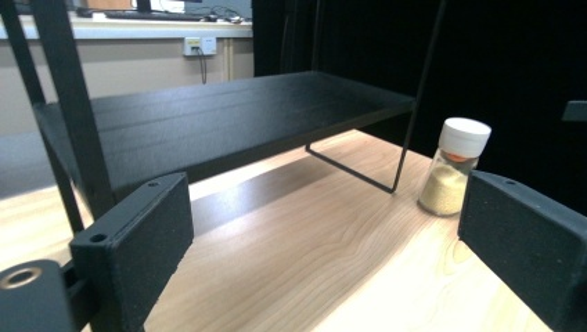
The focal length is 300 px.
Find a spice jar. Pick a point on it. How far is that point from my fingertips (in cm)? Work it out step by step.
Where the fingertips would meet: at (319, 186), depth ≈ 11.4 cm
Spice jar: at (454, 166), depth ≈ 47.2 cm
Ahead = object depth - fingertip depth = 47.2 - 11.4 = 35.8 cm
Right of the fingertips ≈ 24.4 cm
Down from the fingertips ≈ -0.7 cm
Total distance = √(ahead² + right² + down²) = √(35.8² + 24.4² + (-0.7)²) = 43.3 cm
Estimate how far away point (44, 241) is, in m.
0.418
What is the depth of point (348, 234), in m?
0.469
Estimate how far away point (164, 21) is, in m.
1.596
